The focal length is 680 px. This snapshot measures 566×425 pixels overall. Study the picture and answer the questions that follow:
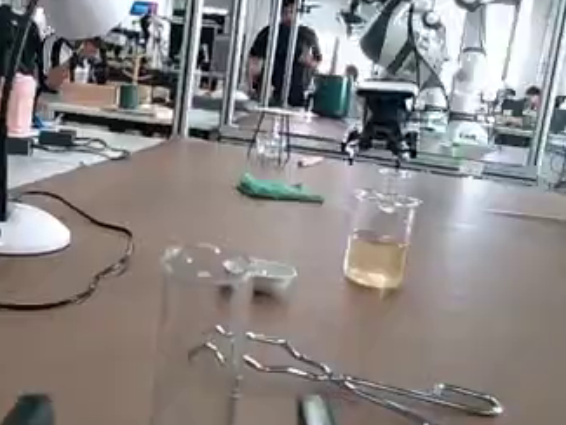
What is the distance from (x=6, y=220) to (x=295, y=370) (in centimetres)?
38.8

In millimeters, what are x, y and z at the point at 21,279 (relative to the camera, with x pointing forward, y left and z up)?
(616, 246, -63)

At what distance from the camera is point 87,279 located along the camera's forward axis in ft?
2.132

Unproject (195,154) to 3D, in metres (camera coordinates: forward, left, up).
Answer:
(1.706, 0.223, 0.148)

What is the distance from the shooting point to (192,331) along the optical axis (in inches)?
5.18

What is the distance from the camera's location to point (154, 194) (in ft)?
3.669

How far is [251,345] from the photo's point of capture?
55.0 cm

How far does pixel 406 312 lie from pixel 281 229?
335 millimetres

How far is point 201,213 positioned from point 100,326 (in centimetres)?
48.6

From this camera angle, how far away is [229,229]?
0.949 meters

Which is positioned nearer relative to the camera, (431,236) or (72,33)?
(72,33)

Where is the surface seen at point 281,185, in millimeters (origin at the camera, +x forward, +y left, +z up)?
(1299, 6, 52)

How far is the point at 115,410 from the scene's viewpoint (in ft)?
1.364

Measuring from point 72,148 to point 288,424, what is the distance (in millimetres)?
1224

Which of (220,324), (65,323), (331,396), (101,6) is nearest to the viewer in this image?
(220,324)

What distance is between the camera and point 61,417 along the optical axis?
39.6cm

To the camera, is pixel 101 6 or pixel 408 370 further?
pixel 101 6

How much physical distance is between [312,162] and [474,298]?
104.2cm

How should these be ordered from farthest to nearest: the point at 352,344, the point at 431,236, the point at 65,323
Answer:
1. the point at 431,236
2. the point at 352,344
3. the point at 65,323

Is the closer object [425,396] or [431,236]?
[425,396]

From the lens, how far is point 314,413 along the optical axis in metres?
0.135

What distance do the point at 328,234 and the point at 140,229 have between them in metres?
0.280

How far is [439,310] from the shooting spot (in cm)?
71.8
